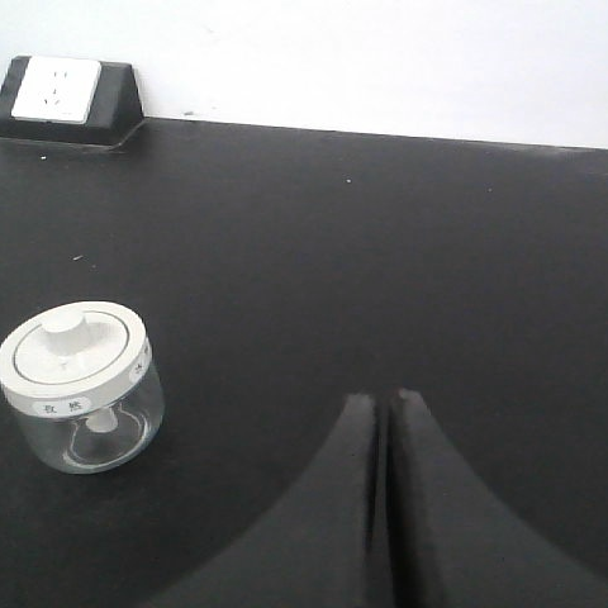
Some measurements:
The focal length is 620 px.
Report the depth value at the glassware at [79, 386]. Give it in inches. 13 inches
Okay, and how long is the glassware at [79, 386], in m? 0.10 metres
